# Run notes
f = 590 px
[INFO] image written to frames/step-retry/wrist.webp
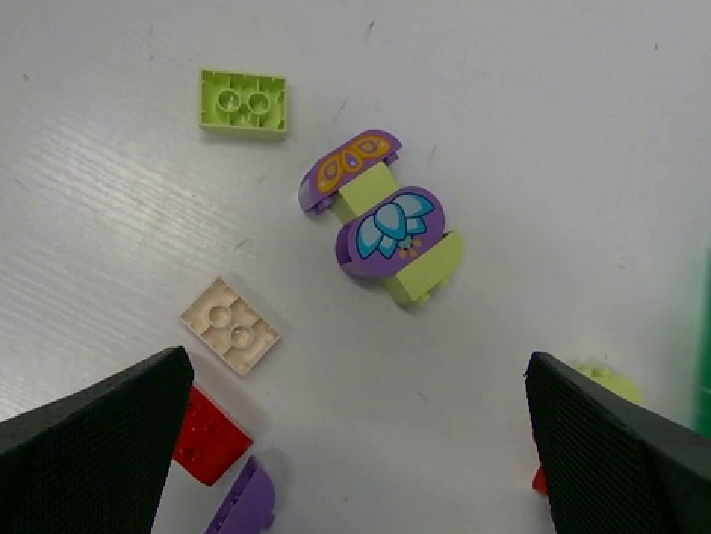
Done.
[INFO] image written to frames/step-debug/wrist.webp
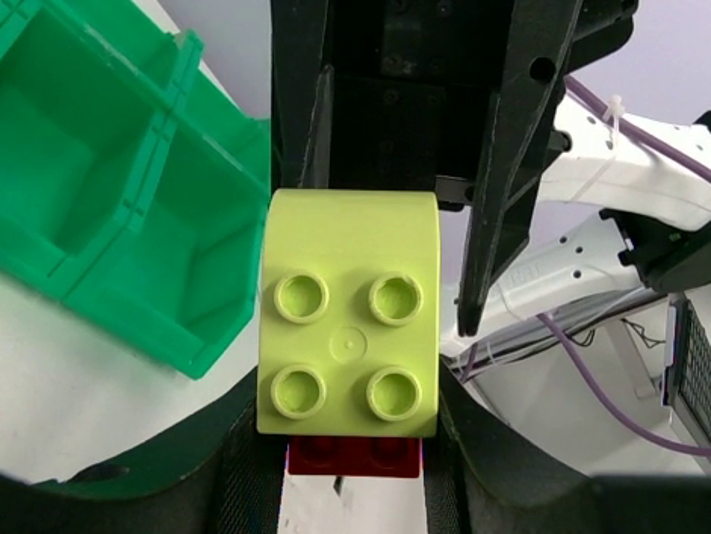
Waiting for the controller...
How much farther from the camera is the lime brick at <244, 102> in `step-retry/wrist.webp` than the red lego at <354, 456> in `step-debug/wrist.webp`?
22 centimeters
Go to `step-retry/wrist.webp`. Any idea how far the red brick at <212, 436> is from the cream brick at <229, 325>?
Roughly 6 centimeters
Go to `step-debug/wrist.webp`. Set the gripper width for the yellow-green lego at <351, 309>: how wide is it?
Roughly 3 centimeters
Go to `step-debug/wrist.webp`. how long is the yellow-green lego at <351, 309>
Roughly 4 centimeters
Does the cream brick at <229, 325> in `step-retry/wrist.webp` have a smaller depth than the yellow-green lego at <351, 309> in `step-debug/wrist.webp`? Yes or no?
No
